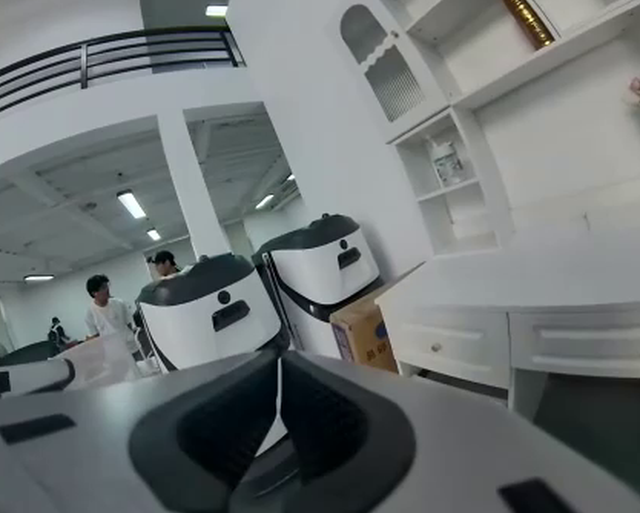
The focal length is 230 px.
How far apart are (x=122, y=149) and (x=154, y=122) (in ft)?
2.741

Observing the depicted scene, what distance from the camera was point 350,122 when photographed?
1.250 metres

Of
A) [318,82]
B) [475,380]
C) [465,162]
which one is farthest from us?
[318,82]

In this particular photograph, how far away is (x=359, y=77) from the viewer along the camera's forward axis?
82.3cm

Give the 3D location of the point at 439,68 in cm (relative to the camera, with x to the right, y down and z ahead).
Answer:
(47.5, -67.5, 67.3)

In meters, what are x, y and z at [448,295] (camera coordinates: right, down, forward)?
(0.352, 0.110, 0.612)

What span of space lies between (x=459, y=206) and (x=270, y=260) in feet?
3.212

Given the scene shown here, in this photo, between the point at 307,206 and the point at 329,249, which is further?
the point at 307,206

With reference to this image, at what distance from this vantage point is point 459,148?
75.0cm

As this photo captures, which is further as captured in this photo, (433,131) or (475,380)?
(433,131)

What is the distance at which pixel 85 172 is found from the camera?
1.722m

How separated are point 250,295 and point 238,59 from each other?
2.611m

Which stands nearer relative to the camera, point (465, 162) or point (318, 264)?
point (465, 162)

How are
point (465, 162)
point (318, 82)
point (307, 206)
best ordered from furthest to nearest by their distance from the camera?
point (307, 206) > point (318, 82) > point (465, 162)

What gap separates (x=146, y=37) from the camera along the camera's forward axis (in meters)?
1.406

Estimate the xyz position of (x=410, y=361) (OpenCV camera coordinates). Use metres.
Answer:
(0.304, 0.348, 0.740)

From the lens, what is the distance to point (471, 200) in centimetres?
94.0

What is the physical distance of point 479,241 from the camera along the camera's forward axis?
865 mm

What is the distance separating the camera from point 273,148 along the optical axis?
355.8cm

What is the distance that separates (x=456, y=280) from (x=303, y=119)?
149.9 centimetres

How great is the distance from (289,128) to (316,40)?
731 mm

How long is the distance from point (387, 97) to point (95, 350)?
1904 mm

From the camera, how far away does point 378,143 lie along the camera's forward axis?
1.175 m
